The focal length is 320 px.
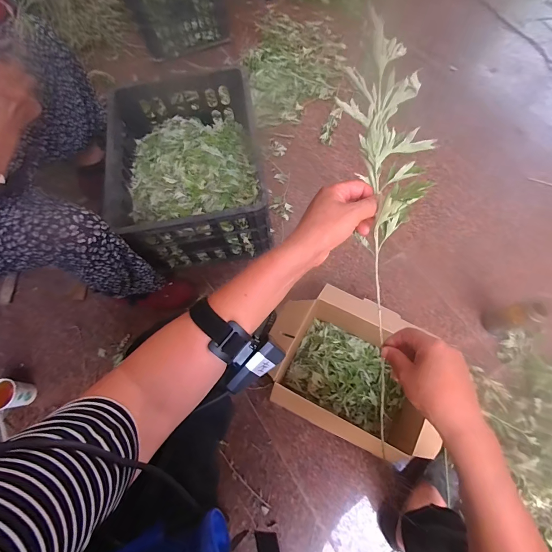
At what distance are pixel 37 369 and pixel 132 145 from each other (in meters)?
0.646

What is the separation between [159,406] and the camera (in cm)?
29.3

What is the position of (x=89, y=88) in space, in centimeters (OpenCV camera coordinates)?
(-45.5, -45.6, 78.2)

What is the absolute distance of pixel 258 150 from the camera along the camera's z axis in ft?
3.289

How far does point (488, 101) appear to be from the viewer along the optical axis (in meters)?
1.047

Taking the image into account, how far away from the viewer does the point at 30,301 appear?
0.784m

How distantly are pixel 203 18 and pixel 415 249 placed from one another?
106.2cm

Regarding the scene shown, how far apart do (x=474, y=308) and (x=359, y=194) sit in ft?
2.243

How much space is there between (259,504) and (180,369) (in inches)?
22.73

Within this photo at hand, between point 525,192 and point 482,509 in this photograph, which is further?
point 525,192

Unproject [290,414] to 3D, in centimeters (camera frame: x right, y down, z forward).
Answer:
(3.4, 33.1, 76.6)

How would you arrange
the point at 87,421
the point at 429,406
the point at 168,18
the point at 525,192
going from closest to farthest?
the point at 87,421 → the point at 429,406 → the point at 525,192 → the point at 168,18

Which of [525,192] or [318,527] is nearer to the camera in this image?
[318,527]

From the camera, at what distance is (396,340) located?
0.388 meters

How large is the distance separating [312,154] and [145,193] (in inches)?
21.28

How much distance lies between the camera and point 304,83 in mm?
1085

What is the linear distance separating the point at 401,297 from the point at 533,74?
35.96 inches

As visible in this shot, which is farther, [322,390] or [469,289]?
[469,289]

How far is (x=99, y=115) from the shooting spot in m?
0.833

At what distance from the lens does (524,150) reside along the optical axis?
995 mm

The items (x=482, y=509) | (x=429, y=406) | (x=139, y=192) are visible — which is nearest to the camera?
(x=482, y=509)

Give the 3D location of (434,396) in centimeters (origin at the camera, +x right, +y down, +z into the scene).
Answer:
(15.3, 11.7, 31.0)

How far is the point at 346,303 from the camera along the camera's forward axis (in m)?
0.727
